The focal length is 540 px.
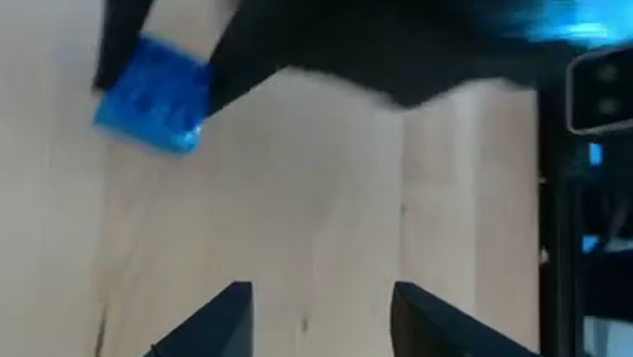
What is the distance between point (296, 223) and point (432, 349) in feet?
0.558

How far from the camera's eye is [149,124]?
0.180m

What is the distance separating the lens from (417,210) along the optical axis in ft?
0.915

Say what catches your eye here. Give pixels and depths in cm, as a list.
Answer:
- held block (156, 91): 18.2 cm

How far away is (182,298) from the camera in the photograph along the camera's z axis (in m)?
0.217

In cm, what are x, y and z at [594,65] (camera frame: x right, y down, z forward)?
(14.9, -6.0, 30.5)

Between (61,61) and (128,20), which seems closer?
(128,20)

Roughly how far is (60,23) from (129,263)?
101mm

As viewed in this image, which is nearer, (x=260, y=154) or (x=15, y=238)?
(x=15, y=238)

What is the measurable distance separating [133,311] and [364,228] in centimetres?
11.5

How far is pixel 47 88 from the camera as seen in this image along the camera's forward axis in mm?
204

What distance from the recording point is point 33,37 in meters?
0.205

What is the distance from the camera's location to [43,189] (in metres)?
0.198

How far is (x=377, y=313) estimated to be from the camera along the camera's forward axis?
0.260 m

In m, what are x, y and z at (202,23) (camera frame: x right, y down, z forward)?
(-0.051, -0.068, 0.238)

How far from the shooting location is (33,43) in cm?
20.4

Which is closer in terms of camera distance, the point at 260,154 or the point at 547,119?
the point at 260,154

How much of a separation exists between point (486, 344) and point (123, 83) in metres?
0.144
